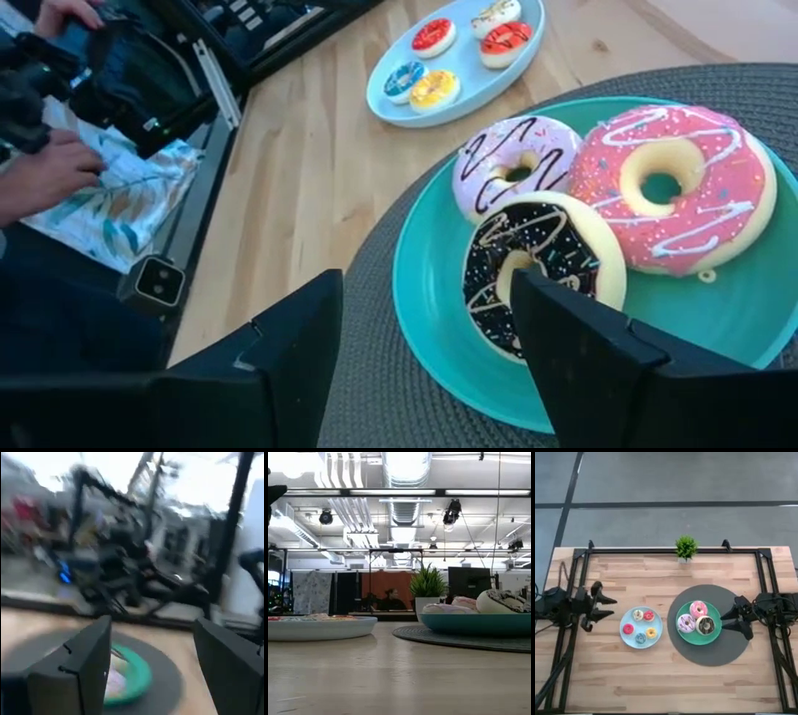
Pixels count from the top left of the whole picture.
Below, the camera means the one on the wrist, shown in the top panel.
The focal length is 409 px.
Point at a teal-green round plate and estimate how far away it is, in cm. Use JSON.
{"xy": [435, 348], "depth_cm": 22.3}
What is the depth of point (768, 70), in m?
0.233
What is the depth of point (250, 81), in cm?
70.0
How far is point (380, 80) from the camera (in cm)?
44.8
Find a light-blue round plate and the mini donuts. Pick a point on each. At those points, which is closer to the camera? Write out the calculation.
Light-blue round plate: pixel (474, 76), depth ≈ 37.4 cm
Mini donuts: pixel (434, 35), depth ≈ 43.0 cm
Depths: 37.4 < 43.0
Answer: light-blue round plate
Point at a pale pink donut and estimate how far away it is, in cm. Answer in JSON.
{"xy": [516, 157], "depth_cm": 25.4}
